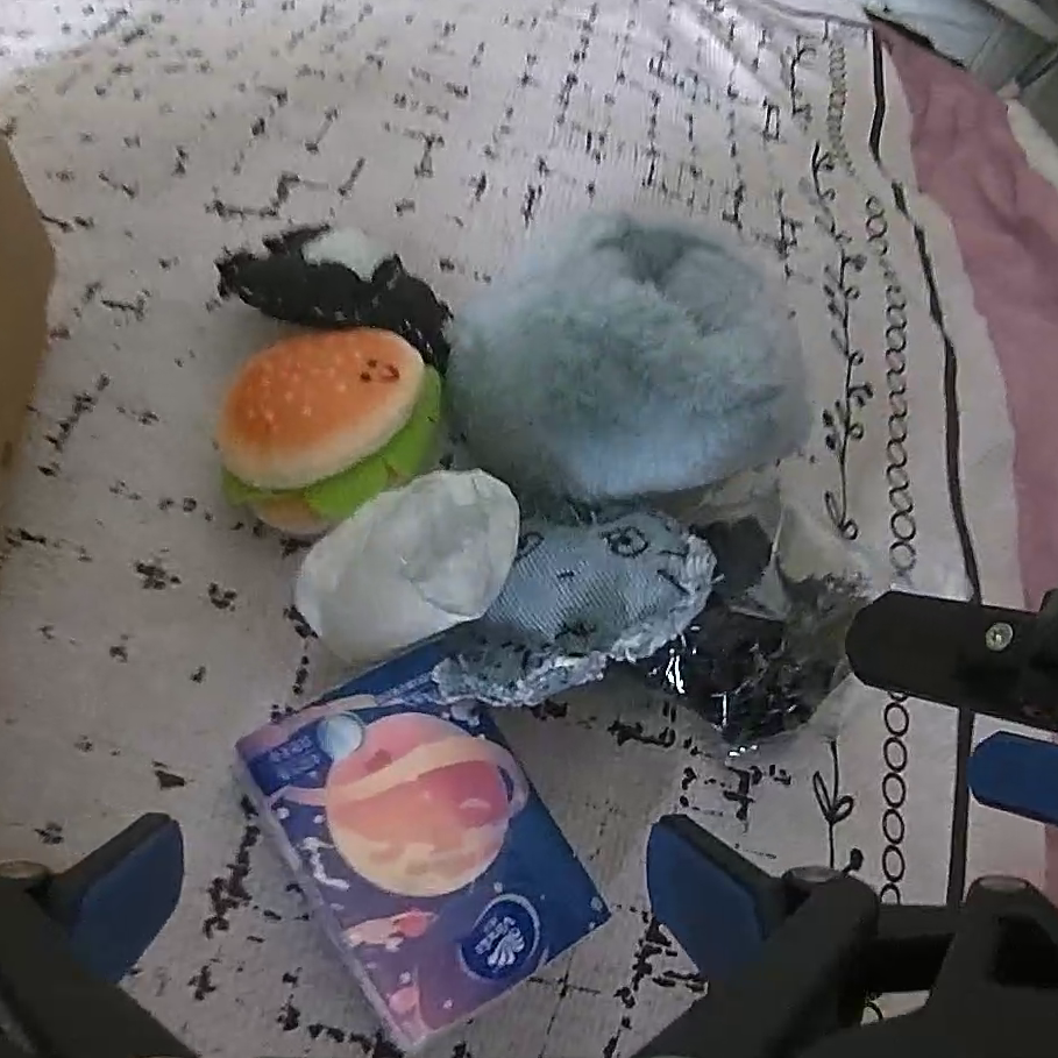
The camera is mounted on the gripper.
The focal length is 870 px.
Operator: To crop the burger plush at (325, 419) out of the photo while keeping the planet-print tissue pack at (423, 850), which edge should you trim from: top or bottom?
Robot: top
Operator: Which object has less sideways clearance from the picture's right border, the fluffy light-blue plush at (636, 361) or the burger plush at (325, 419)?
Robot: the fluffy light-blue plush
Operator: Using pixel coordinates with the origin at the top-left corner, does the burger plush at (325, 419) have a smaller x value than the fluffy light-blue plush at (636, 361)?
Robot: yes
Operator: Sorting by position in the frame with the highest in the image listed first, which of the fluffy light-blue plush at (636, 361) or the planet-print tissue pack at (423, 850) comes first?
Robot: the fluffy light-blue plush
